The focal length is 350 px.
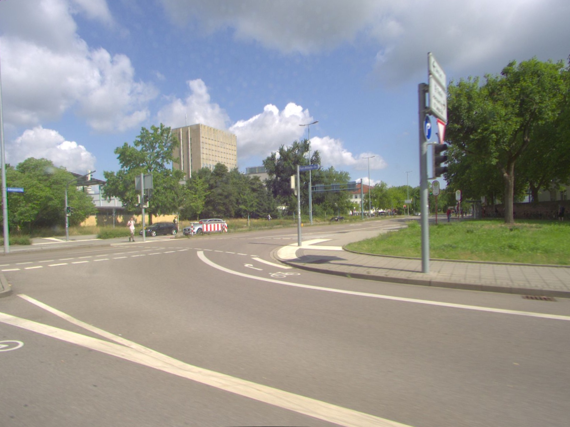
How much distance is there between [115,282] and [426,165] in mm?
8232

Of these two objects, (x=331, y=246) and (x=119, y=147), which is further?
(x=119, y=147)

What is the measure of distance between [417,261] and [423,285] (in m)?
2.91

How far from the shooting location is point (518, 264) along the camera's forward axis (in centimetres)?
979

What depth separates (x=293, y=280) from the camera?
877 cm

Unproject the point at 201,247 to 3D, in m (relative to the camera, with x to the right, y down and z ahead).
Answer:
(-3.90, 1.52, 16.02)

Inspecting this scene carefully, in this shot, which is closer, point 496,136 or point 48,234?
point 496,136

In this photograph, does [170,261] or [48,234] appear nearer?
[170,261]

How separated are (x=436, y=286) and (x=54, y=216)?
49.6m

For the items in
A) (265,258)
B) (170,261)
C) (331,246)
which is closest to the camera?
(170,261)

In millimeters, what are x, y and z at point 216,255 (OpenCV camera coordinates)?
(-2712, 1577, 13533)

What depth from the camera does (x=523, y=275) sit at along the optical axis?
8.58 metres

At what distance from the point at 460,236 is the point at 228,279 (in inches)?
489

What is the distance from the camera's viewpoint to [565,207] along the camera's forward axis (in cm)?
4232

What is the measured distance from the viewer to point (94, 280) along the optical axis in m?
8.59

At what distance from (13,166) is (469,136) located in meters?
41.9

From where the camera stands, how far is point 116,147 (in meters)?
47.1

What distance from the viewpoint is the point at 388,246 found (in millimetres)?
13024

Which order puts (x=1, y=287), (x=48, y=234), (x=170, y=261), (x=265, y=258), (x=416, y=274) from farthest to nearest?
(x=48, y=234) > (x=265, y=258) > (x=170, y=261) > (x=416, y=274) > (x=1, y=287)

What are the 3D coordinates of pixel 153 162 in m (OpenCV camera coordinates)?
(-19.71, -7.38, 51.63)

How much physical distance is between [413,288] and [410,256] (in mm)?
3783

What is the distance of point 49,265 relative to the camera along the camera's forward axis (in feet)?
35.8

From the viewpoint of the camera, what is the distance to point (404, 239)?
1533 cm
